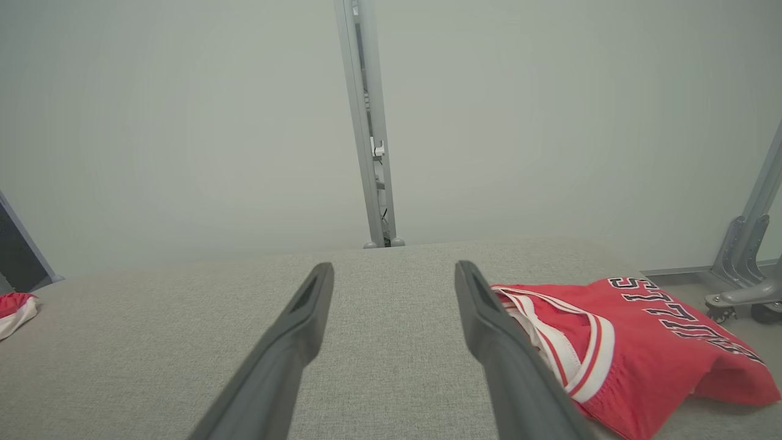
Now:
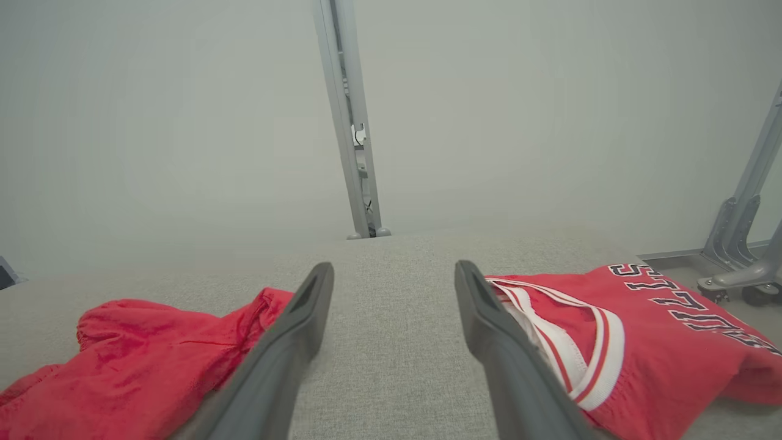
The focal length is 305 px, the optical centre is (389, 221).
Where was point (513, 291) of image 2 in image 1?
[519, 298]
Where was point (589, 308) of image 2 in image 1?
[585, 314]
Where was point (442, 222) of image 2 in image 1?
[454, 233]
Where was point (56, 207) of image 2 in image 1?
[93, 210]
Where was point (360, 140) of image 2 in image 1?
[378, 152]
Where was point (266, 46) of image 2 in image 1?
[295, 67]
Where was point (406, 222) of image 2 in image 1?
[419, 232]
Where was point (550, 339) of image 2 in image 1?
[549, 340]
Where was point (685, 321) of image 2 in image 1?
[674, 330]
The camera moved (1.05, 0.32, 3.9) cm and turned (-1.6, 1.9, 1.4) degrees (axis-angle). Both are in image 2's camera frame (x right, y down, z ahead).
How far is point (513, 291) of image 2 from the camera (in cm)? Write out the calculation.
Match in image 1: (519, 298)
Lens distortion: small
Without the rotation = (519, 298) rotated by (1.6, -1.9, -1.4) degrees = (508, 285)
Disparity in y = 285 - 291 = -6 px, too small to triangulate
Depth: about 27.4 cm
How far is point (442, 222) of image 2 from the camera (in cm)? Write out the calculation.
Match in image 1: (454, 233)
Lens distortion: small
Without the rotation = (454, 233) rotated by (1.6, -1.9, -1.4) degrees = (444, 223)
Disparity in x = 444 - 442 = 2 px, too small to triangulate
Depth: about 79.9 cm
